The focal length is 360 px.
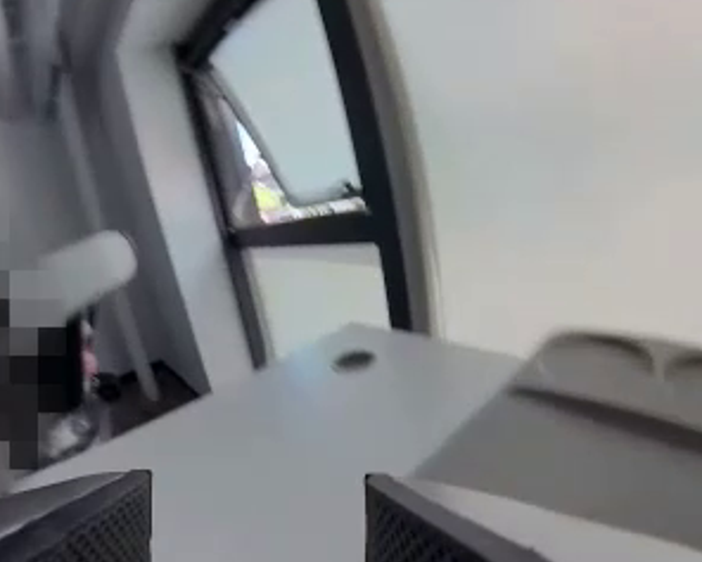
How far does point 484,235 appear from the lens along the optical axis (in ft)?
2.654

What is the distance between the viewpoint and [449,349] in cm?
50.7

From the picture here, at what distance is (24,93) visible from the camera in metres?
1.387

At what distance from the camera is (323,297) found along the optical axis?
1287 millimetres

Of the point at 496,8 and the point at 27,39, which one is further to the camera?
the point at 27,39

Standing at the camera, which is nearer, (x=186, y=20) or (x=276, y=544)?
(x=276, y=544)

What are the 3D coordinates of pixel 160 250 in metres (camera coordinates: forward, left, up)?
(1.444, 0.842, 0.149)

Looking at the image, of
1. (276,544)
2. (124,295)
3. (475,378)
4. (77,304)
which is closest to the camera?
(77,304)

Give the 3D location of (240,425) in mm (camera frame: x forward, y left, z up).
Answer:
(397, 127, -176)

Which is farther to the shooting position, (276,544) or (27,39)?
(27,39)

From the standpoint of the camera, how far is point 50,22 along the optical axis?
2.986ft

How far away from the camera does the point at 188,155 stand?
4.524ft

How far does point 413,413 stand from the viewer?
15.01 inches

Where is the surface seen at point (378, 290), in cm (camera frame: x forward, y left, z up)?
(108.2, -8.2, -2.8)

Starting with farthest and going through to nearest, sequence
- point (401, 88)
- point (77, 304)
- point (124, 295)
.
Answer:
point (124, 295) → point (401, 88) → point (77, 304)

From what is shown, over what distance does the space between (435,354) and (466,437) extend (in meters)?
0.278

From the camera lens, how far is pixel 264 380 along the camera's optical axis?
496mm

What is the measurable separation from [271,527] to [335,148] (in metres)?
1.188

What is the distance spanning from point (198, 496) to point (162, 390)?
2.131 meters

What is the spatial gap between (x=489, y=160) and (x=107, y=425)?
1428mm

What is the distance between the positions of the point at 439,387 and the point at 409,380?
1.67 inches

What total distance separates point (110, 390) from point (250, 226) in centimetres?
86.4

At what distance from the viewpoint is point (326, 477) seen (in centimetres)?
30.3
